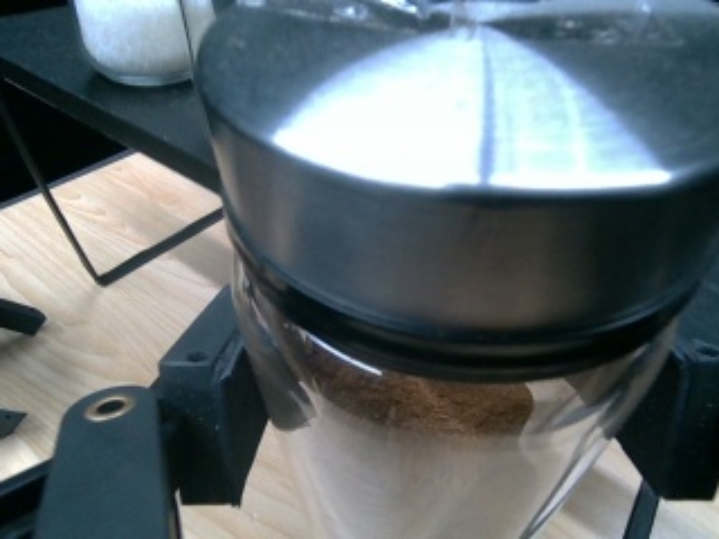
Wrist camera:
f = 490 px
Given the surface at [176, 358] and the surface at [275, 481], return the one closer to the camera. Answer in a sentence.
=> Comparing the surface at [176, 358] and the surface at [275, 481], the smaller distance from the camera belongs to the surface at [176, 358].
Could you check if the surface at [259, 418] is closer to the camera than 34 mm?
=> No
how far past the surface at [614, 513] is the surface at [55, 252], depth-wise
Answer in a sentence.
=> The depth offset of the surface at [55, 252] relative to the surface at [614, 513] is 181 mm.
